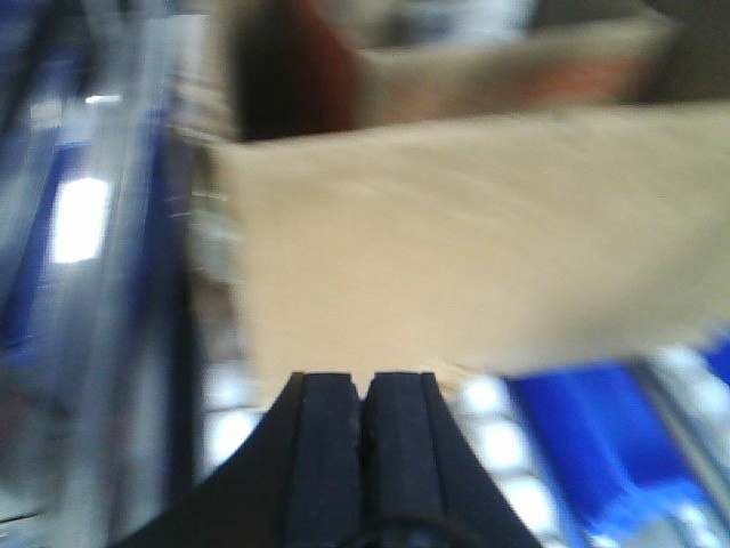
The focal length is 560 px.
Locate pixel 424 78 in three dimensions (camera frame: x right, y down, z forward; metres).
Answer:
(0.046, -0.109, 0.359)

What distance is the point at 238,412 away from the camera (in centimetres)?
33.7

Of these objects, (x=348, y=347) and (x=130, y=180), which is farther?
(x=130, y=180)

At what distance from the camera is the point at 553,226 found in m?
0.261

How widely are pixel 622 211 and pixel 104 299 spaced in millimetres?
320

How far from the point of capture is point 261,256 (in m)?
0.236

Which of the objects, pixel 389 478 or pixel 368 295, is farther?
pixel 368 295

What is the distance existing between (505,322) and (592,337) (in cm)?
6.7

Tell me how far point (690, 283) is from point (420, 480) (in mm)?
302

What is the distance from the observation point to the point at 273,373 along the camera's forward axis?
0.982 ft

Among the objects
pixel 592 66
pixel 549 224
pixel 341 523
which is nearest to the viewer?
pixel 341 523

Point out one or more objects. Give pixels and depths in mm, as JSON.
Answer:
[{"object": "cardboard box", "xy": [456, 240], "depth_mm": 256}]

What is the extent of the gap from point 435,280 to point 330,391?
0.177 metres

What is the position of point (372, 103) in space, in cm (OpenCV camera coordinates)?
(1.3, -9.3, 36.0)

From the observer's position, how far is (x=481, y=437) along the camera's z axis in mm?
342

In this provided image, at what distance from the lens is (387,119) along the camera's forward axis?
378mm

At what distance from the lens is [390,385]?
9.9 cm

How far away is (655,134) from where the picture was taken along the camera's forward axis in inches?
9.26
